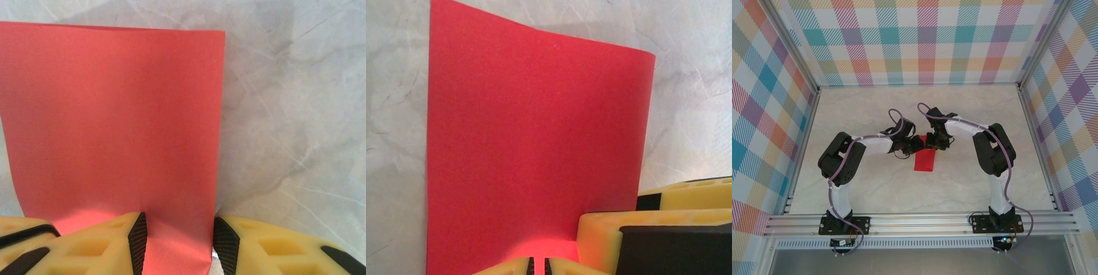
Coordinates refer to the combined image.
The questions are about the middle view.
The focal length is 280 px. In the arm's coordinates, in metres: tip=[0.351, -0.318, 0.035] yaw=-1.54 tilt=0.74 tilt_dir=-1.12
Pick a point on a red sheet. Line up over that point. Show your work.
Red sheet: pixel (526, 134)
Spot straight below the gripper: (514, 255)
Offset right in the image ≈ 0.006 m
Offset up in the image ≈ 0.044 m
Image right, in the arm's axes = (cos(yaw), sin(yaw)) = (cos(-1.54), sin(-1.54)) = (0.031, -1.000)
Image up, in the arm's axes = (-sin(yaw), cos(yaw)) = (1.000, 0.031)
Move = offset right × image right + offset up × image up = 0.006 × (0.031, -1.000) + 0.044 × (1.000, 0.031) = (0.044, -0.005) m
Goal = tip + move = (0.351, -0.318) + (0.044, -0.005) = (0.395, -0.323) m
Distance to move = √(0.044² + (-0.005)²) = 0.044 m
Lined up to begin with (within 0.02 m)? 0.044 ≥ 0.02, so no
